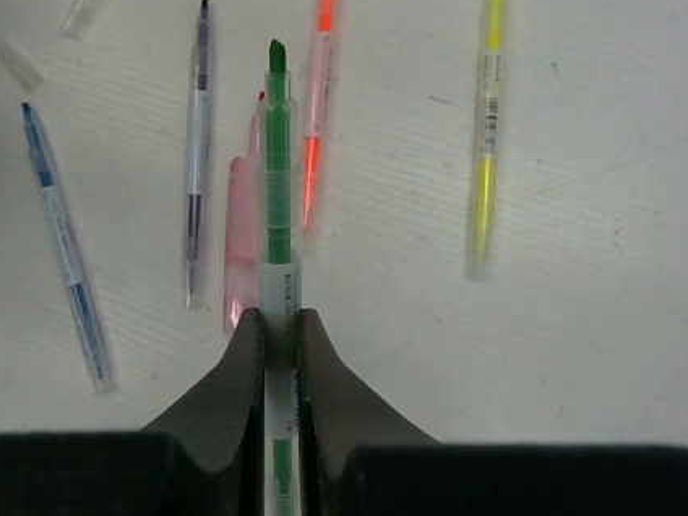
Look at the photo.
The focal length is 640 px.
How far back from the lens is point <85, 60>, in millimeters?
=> 296 millimeters
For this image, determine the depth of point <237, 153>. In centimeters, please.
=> 29.2 centimeters
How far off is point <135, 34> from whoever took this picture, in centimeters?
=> 29.5 centimeters
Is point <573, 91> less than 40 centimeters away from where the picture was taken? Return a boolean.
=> true
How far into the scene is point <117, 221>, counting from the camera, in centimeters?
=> 29.4 centimeters
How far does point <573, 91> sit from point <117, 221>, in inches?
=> 8.5 inches
